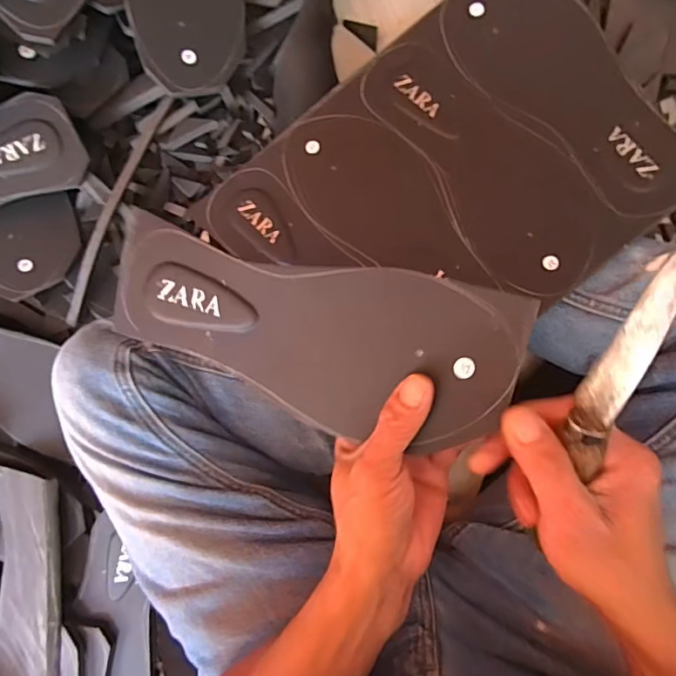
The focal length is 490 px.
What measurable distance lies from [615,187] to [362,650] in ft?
1.19

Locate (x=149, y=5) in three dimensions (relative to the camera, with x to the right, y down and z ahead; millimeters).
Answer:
(-158, -279, 408)

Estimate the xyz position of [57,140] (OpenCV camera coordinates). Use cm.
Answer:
(-24.5, -17.2, 42.4)

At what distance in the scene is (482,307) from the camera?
25.5cm

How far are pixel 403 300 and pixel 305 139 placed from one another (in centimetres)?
21.7

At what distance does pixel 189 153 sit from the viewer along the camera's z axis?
477mm

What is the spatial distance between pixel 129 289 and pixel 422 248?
222 millimetres

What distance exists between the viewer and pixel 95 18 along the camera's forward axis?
42.9cm

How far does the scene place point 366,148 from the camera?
41.1cm

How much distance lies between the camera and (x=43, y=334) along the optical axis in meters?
0.47

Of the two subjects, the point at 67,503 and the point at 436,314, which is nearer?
the point at 436,314

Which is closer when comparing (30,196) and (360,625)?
(360,625)

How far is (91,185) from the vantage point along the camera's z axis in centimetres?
44.4

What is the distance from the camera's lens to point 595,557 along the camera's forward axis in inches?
9.07

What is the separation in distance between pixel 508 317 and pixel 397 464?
3.81 inches

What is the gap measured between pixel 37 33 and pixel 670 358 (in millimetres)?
538

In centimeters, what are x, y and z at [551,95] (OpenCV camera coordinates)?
(17.1, -19.5, 39.0)

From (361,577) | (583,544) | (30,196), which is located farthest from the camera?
(30,196)

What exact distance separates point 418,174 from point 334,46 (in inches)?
7.66

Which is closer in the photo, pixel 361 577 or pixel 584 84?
pixel 361 577

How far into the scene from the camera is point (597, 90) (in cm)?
38.1

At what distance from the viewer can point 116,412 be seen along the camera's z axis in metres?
0.36

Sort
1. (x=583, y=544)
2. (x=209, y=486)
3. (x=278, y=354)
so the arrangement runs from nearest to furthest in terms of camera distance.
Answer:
(x=583, y=544) < (x=278, y=354) < (x=209, y=486)
